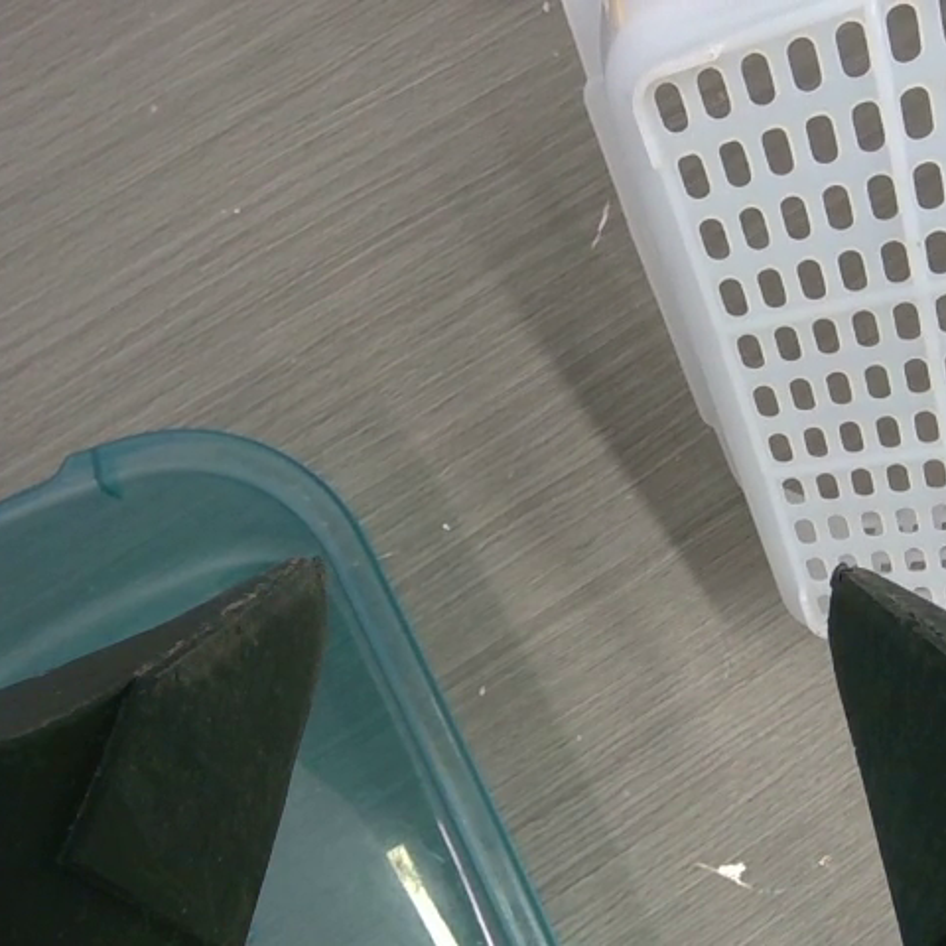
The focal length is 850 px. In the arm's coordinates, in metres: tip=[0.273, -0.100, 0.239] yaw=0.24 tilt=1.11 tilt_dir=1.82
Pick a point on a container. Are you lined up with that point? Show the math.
Container: pixel (111, 527)
Going straight down, the gripper lands at: (593, 643)
Error right in the picture ≈ -0.198 m
Error up in the picture ≈ 0.045 m
Picture right, in the arm's axes = (cos(yaw), sin(yaw)) = (cos(0.24), sin(0.24)) = (0.971, 0.238)
Picture up, in the arm's axes = (-sin(yaw), cos(yaw)) = (-0.238, 0.971)
Move = error right * picture right + error up * picture up = -0.198 * (0.971, 0.238) + 0.045 * (-0.238, 0.971) = (-0.203, -0.003) m
New position = tip + move = (0.273, -0.100) + (-0.203, -0.003) = (0.070, -0.103) m
Distance to move = sqrt((-0.203)^2 + (-0.003)^2) = 0.203 m
Lined up (within 0.02 m)? 0.203 >= 0.02, so no
